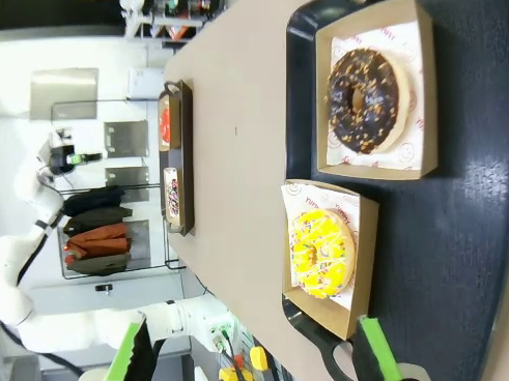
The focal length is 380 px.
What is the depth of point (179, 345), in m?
4.707
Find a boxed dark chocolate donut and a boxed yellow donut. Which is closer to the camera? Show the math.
Boxed dark chocolate donut: pixel (375, 128), depth ~ 28.9 cm
Boxed yellow donut: pixel (332, 221), depth ~ 36.5 cm
Depths: 28.9 < 36.5
Closer to the camera: boxed dark chocolate donut
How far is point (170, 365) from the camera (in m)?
4.697
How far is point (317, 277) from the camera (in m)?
0.381
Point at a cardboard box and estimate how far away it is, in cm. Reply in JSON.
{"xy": [168, 103], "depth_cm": 87.4}
